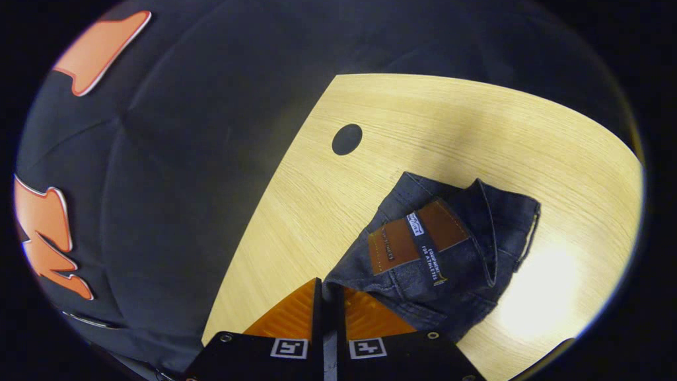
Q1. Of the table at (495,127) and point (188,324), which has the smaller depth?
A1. The table at (495,127)

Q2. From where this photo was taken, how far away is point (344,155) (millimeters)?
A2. 286 mm

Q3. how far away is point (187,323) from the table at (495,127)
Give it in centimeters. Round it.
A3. 83 cm

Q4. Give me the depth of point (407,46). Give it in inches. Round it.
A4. 13 in

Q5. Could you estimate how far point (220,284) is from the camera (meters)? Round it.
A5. 0.40 m

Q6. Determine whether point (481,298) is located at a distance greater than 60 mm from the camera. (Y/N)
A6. Y

